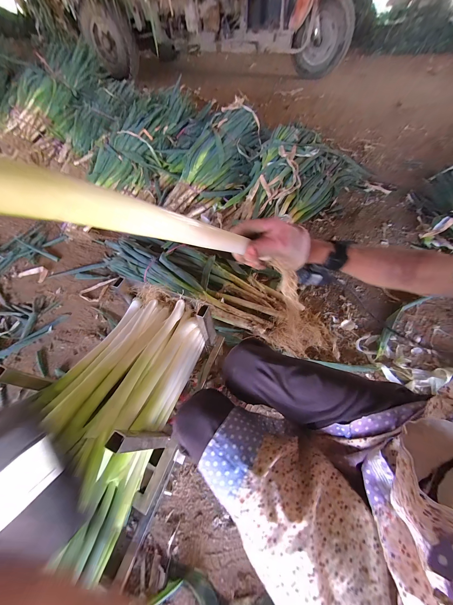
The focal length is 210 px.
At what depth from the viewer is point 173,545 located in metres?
0.571

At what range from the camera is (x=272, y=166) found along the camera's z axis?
1.145 m

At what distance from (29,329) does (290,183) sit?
140.3cm

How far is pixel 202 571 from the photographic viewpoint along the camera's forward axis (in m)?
0.547

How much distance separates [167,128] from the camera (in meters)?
1.389

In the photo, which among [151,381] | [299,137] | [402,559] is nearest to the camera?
[402,559]

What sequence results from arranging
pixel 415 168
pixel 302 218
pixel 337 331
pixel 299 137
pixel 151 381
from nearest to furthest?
pixel 151 381, pixel 337 331, pixel 302 218, pixel 299 137, pixel 415 168

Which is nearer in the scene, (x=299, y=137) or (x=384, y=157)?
(x=299, y=137)

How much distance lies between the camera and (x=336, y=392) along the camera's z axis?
33.7 cm

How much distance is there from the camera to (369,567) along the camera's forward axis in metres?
0.254

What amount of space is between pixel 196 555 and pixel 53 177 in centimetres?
85.9

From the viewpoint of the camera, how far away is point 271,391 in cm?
33.9

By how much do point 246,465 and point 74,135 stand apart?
2170 mm

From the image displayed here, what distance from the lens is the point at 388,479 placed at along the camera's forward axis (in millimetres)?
276

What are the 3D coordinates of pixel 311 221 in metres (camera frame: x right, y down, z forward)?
(0.494, -0.467, 1.235)

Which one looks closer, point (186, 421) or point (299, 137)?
point (186, 421)

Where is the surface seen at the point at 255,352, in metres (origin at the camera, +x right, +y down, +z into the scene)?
(0.049, 0.085, 0.366)

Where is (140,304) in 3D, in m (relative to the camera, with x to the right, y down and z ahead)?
(-0.258, 0.007, 0.637)

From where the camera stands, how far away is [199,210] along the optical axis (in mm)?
1186

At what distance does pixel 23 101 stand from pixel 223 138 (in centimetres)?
157.6

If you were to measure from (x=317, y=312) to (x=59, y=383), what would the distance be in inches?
35.02

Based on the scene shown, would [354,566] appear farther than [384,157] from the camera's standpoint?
No

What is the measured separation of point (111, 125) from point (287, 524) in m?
2.174
